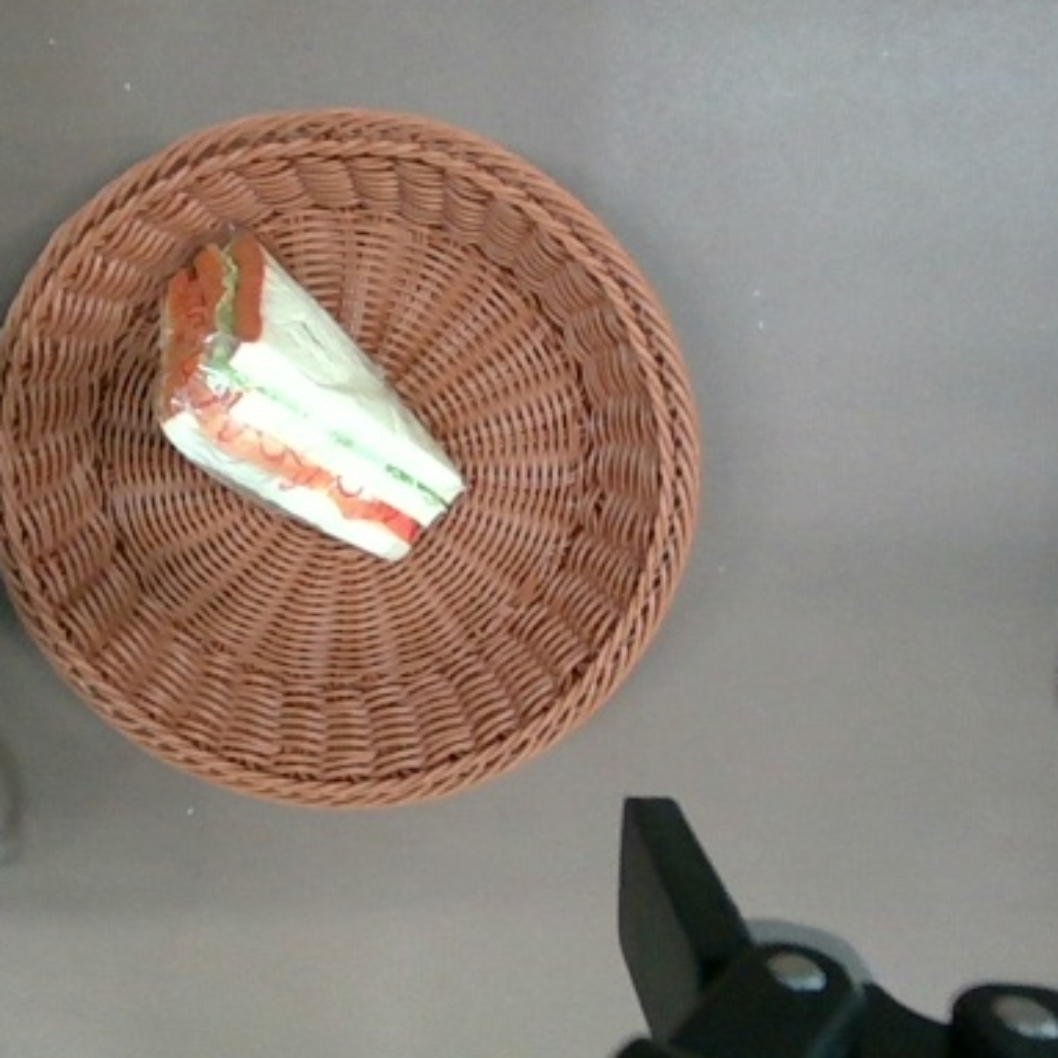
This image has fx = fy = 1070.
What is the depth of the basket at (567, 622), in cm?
45.0
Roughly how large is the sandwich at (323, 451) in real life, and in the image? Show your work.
True size ~ 14.5 cm
Edges: (167, 295), (415, 543)
Apparent size = sqrt((415 - 167)**2 + (543 - 295)**2) = 351 px
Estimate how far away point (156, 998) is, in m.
0.569
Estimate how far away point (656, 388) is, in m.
0.425
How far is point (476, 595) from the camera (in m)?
0.495
